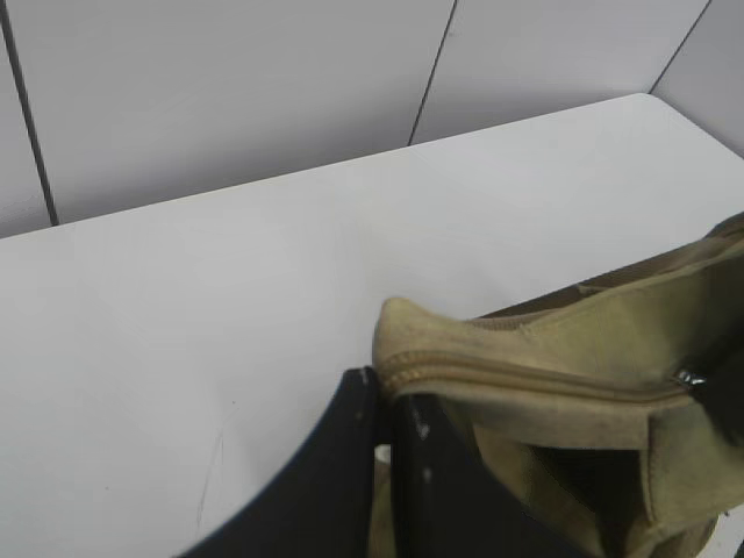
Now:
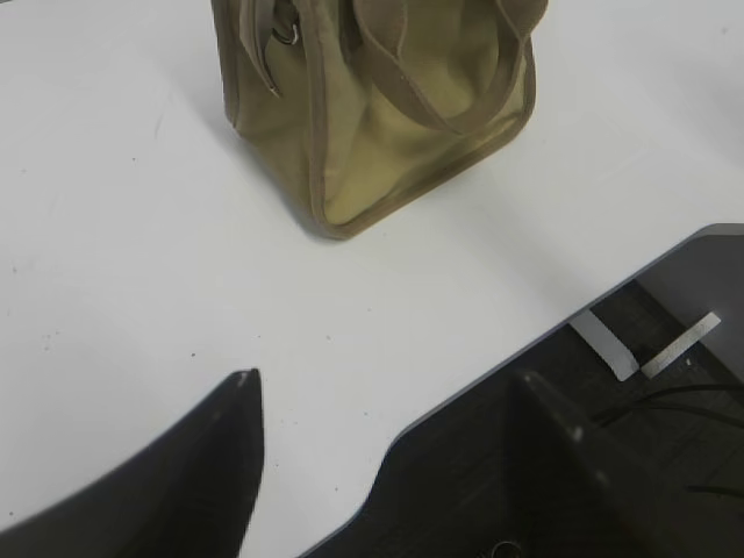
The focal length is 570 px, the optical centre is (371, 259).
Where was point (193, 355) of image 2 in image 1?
out of view
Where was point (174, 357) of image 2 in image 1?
out of view
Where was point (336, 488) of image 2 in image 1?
out of view
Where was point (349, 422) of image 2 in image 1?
out of view
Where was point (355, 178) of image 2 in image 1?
out of view
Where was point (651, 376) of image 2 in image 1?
out of view
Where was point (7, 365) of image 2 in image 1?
out of view
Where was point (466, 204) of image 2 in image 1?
out of view
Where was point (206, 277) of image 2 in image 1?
out of view
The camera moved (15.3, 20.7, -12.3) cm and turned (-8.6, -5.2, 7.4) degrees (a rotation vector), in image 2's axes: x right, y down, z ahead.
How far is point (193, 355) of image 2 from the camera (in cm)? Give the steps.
In image 1: out of view, so can't triangulate
Depth: about 36.4 cm
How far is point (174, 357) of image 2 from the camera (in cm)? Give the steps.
In image 1: out of view, so can't triangulate
Depth: about 36.1 cm
